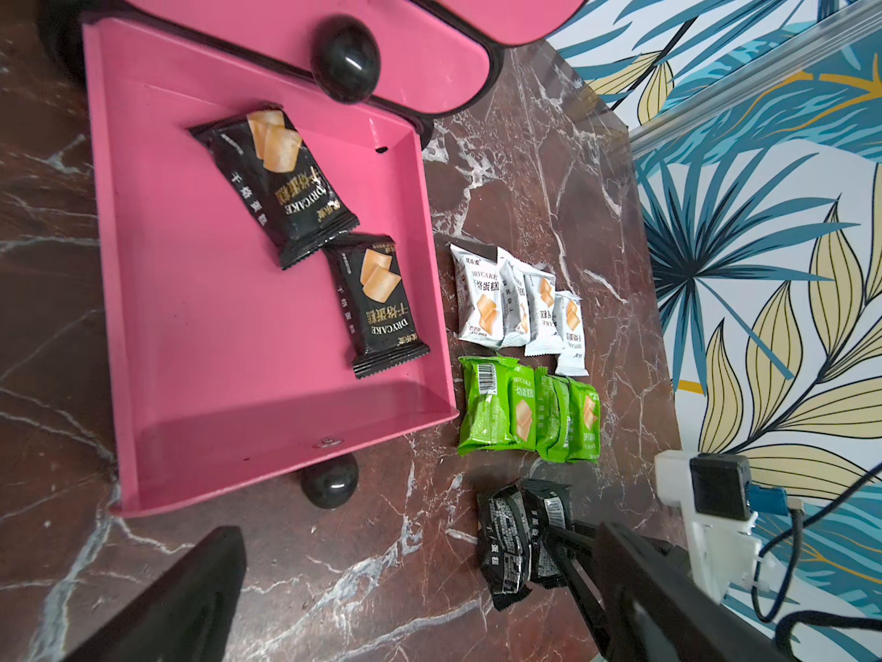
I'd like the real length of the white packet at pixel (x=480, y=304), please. Around 7.3 cm.
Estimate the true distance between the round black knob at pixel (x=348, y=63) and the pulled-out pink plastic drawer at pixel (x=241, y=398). Around 15.4 cm.
